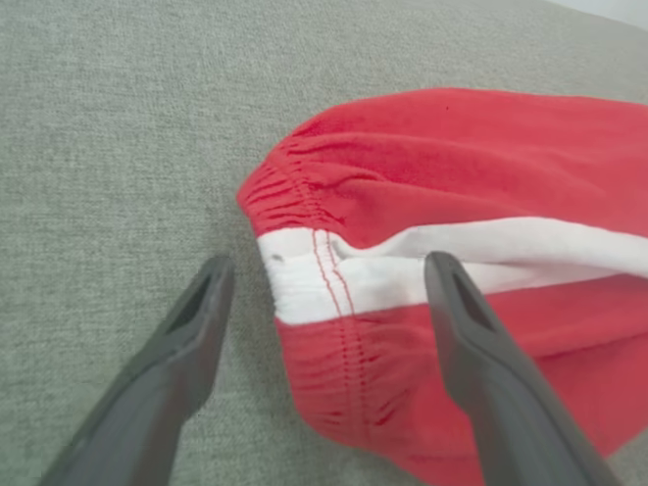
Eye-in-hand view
Question: What's the camera depth reading for the spot at pixel (577, 157) (centimetres)?
Answer: 18.2 cm

Question: What's the camera depth reading for the spot at pixel (385, 260) (centimetres)?
Answer: 12.1 cm

Question: What's the camera depth reading for the spot at pixel (472, 151) (centimetres)?
Answer: 15.2 cm

Question: What's the camera depth reading for the spot at pixel (430, 142) (centimetres)?
Answer: 14.9 cm

Question: What's the camera depth reading for the spot at pixel (495, 349) (centimetres)?
Answer: 7.7 cm

Question: What's the camera depth reading for the spot at pixel (233, 96) (centimetres)?
Answer: 18.3 cm

